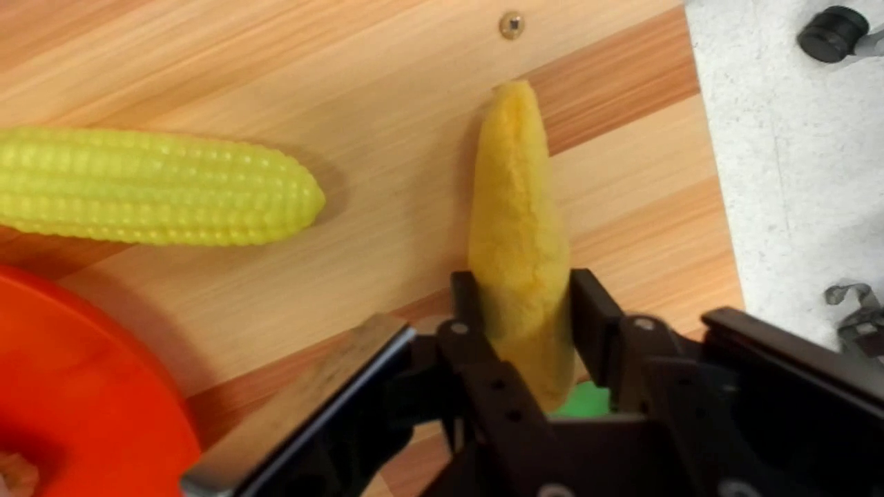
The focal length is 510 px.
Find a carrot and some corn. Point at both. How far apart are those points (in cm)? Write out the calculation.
Carrot: pixel (516, 201), depth ≈ 14.9 cm
Corn: pixel (155, 186), depth ≈ 13.4 cm
Difference in the image plane ≈ 9.8 cm
Depth difference = 14.9 − 13.4 = 1.5 cm
Total distance = √(difference in the image plane² + depth difference²) = √(9.8² + 1.5²) = 9.9 cm
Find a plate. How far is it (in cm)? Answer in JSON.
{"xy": [90, 386], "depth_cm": 18.1}
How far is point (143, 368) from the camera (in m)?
0.17
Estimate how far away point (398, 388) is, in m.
0.12
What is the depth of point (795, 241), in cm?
77.6
